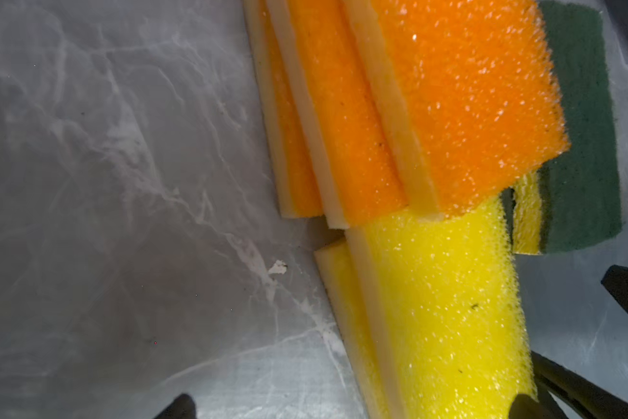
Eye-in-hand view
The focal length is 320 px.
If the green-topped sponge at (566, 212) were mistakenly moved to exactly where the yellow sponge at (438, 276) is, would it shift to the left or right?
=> left
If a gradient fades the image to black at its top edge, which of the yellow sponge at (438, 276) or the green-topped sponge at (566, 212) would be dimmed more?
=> the green-topped sponge
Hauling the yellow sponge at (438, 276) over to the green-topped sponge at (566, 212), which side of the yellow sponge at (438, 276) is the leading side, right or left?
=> right
